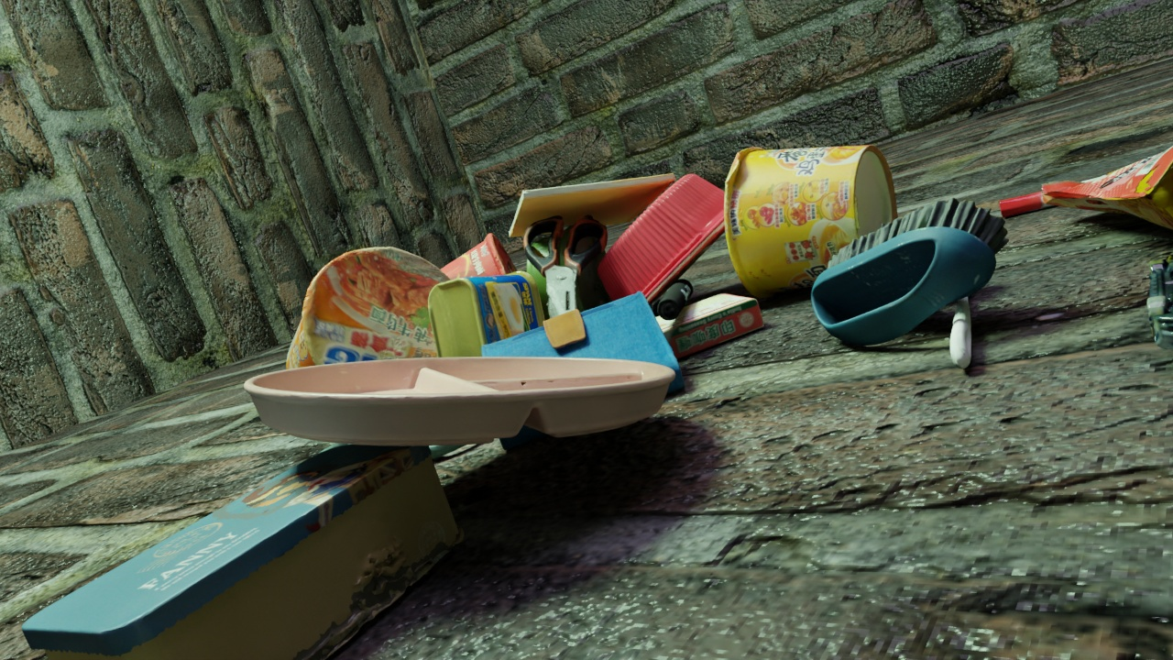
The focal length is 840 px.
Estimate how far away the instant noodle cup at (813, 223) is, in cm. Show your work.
Edge pixels: (723, 214), (897, 214)
Physical size across the line of sight ~ 15.1 cm
Apparent size = 897 - 723 = 174 px
Distance = focal length * physical size / apparent size = 840 * 15.1 / 174 = 72.9 cm
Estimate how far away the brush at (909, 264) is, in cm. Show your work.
Edge pixels: (819, 322), (999, 216)
Physical size across the line of sight ~ 12.8 cm
Apparent size = sqrt((999 - 819)**2 + (322 - 216)**2) = 209 px
Distance = focal length * physical size / apparent size = 840 * 12.8 / 209 = 51.4 cm
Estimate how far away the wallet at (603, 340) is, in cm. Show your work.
Edge pixels: (501, 442), (684, 381)
Physical size across the line of sight ~ 13.7 cm
Apparent size = sqrt((684 - 501)**2 + (442 - 381)**2) = 193 px
Distance = focal length * physical size / apparent size = 840 * 13.7 / 193 = 59.6 cm
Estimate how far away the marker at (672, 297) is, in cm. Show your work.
Edge pixels: (689, 281), (656, 315)
Physical size across the line of sight ~ 3.9 cm
Apparent size = sqrt((689 - 656)**2 + (315 - 281)**2) = 47 px
Distance = focal length * physical size / apparent size = 840 * 3.9 / 47 = 69.7 cm
